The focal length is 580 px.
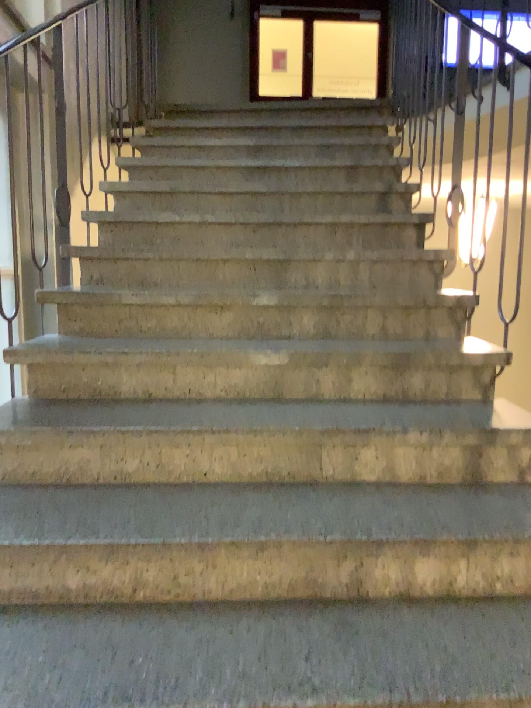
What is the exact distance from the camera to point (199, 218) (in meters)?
2.72

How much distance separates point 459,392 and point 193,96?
3648 millimetres

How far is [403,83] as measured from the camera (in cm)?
329

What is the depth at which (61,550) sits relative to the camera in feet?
4.40

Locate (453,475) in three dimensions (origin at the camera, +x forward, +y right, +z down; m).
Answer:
(1.65, 0.53, 0.37)

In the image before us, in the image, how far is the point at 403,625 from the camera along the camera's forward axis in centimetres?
127

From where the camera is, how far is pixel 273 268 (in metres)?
2.41

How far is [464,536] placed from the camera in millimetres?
1356

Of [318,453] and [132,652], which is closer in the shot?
[132,652]

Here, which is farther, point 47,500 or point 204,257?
point 204,257

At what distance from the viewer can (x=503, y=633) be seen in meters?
1.25

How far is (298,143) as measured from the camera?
356cm

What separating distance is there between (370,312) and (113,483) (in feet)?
3.61

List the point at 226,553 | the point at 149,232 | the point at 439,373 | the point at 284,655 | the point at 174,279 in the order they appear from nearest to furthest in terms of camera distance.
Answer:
the point at 284,655 → the point at 226,553 → the point at 439,373 → the point at 174,279 → the point at 149,232

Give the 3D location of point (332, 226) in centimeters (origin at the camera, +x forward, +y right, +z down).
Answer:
(258, 30, -53)

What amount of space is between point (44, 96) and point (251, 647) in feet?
7.38

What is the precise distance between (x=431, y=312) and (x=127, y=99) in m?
2.35

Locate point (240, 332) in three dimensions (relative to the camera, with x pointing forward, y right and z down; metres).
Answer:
(2.11, -0.09, -0.05)

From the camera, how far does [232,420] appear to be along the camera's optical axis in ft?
5.64

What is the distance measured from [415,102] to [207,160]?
3.90ft

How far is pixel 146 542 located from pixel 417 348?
42.4 inches

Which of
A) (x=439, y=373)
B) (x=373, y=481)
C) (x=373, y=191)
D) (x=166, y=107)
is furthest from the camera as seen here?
(x=166, y=107)

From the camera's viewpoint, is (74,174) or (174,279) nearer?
(174,279)
